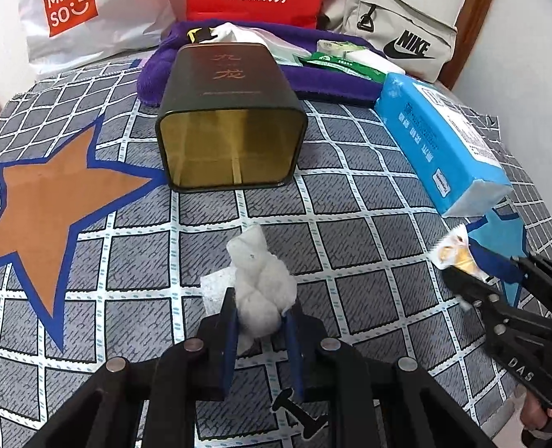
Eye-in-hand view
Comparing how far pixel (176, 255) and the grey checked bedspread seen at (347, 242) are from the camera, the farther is the grey checked bedspread seen at (347, 242).
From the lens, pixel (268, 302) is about 10.8 cm away.
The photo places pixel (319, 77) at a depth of 22.3 cm.
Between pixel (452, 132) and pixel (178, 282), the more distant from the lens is pixel (452, 132).
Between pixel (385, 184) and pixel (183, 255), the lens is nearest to pixel (183, 255).
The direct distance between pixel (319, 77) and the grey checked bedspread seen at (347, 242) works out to 17.2 cm.
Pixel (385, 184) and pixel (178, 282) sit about 16.9 cm from each other.
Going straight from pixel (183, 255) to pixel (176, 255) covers 0.4 cm.
